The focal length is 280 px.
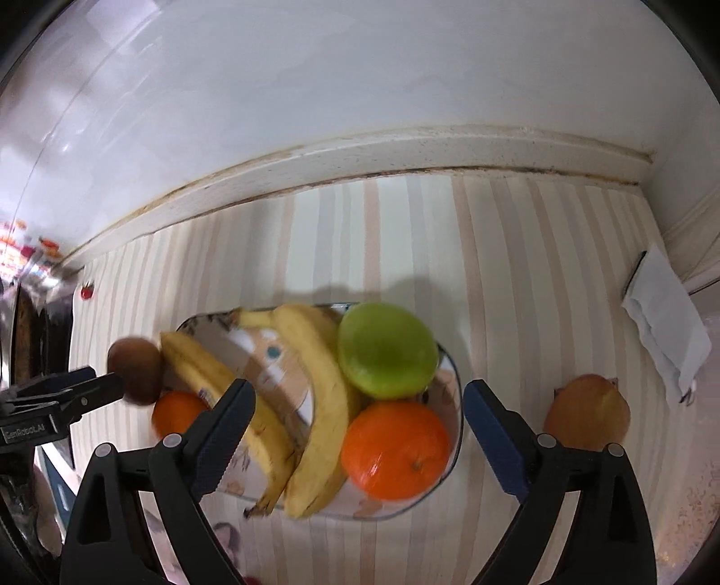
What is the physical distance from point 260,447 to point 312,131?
0.847 feet

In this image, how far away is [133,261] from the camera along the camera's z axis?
318mm

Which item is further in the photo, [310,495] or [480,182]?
[480,182]

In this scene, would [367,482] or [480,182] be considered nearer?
[367,482]

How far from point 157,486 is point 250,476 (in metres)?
0.18

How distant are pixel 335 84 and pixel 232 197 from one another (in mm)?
174

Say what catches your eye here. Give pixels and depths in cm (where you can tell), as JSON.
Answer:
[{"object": "white folded cloth", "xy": [666, 315]}, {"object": "green apple", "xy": [387, 351], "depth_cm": 14.4}, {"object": "brown-red apple", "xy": [135, 376], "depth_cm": 16.7}, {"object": "patterned plate", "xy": [455, 446]}]

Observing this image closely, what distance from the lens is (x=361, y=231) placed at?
23.9 centimetres

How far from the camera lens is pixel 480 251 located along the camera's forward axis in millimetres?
212

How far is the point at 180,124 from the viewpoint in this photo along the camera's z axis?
17.3 cm

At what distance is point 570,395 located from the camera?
0.14 meters

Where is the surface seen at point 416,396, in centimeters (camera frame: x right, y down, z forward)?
(3.5, 5.4, 15.9)

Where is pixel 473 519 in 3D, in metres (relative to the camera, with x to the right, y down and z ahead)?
(0.091, 0.168, 0.159)

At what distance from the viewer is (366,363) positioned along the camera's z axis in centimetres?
14.8

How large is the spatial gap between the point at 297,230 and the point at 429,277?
0.13m

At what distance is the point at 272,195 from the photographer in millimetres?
273

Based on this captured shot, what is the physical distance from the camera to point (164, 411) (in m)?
0.18
